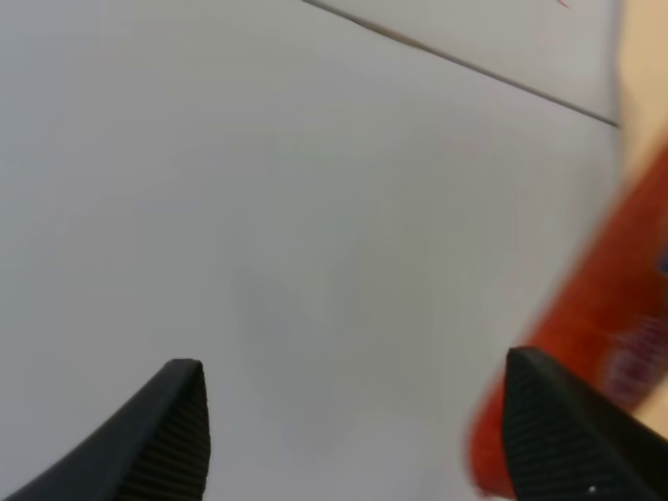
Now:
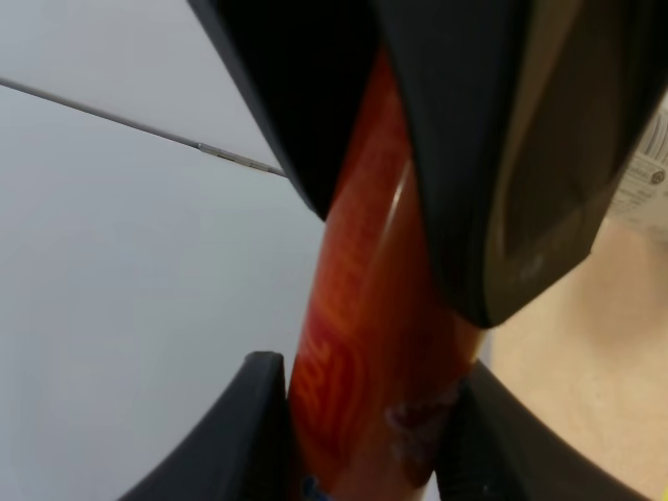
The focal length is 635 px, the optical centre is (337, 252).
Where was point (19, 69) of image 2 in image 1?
out of view
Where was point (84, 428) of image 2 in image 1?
[270, 265]
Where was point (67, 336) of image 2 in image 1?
[254, 183]
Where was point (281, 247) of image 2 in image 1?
[434, 116]
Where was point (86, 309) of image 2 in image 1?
[269, 160]
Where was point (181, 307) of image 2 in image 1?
[347, 165]
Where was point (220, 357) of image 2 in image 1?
[381, 215]
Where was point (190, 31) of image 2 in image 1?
out of view
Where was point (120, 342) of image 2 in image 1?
[298, 193]
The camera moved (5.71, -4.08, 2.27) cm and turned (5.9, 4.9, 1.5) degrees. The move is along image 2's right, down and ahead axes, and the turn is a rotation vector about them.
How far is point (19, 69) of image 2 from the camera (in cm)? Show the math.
Match in image 1: out of view, so can't triangulate
Estimated depth ≈ 32.4 cm
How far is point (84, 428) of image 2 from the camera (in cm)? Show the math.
Match in image 1: (270, 265)
Lens distortion: small
Without the rotation = (270, 265) rotated by (-5.9, -4.9, -1.5) degrees = (215, 334)
Parallax in x = 215 − 84 = 131 px
Pixels from centre = 215 − 337 = -122 px
Depth = (focal length × move right − pixels from centre × move ahead) / parallax = (635 × 5.71 − (-122) × 2.27) / 131 = (3625.85 − (-276.94)) / 131 = 3902.79 / 131 = 29.8 cm
